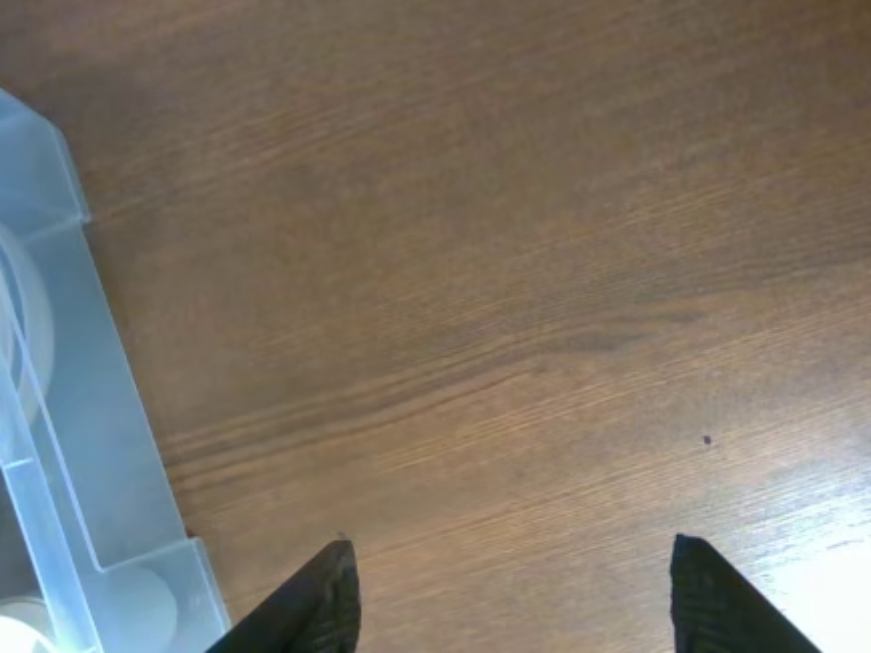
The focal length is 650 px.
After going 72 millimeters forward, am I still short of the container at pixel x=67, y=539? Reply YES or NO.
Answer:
YES
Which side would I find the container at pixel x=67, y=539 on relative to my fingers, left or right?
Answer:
Left!
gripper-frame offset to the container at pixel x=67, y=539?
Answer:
Left by 179 millimeters, down by 115 millimeters and forward by 134 millimeters
